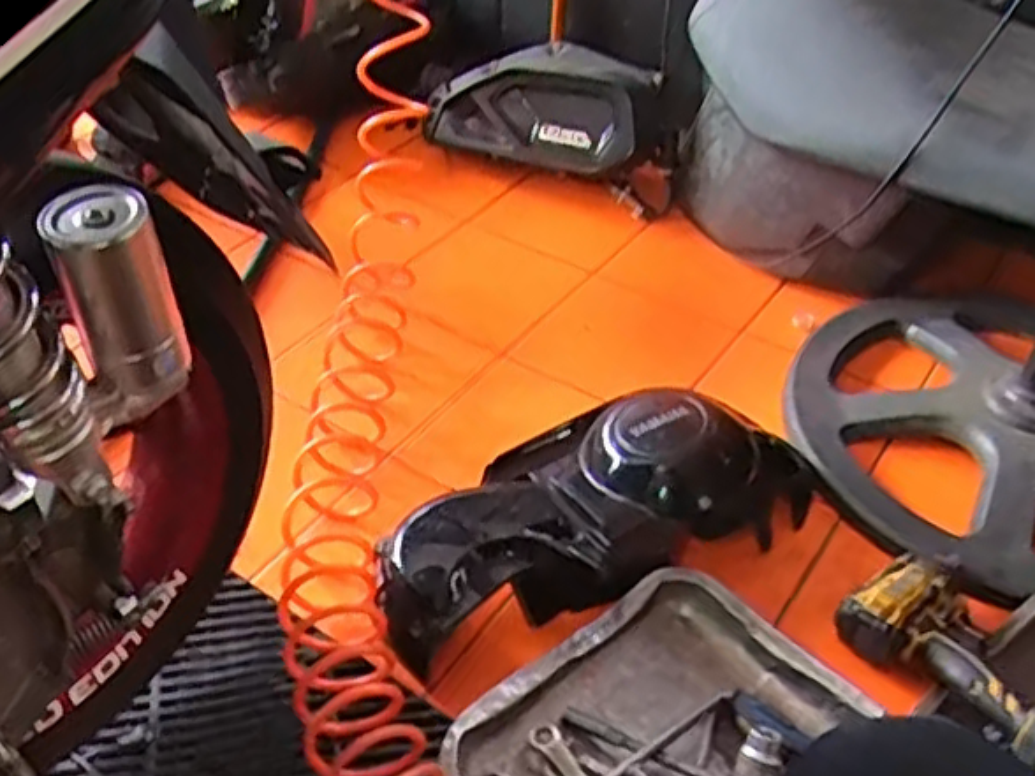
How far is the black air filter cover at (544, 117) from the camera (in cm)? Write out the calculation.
Edge pixels: (431, 94), (655, 138)
True size ≈ 31.9 cm
Size in pixels = sqrt((655 - 431)^2 + (138 - 94)^2) = 228 px
Focal length ≈ 980 px
Depth = focal length * true size / size in pixels = 980 * 31.9 / 228 = 137.1 cm
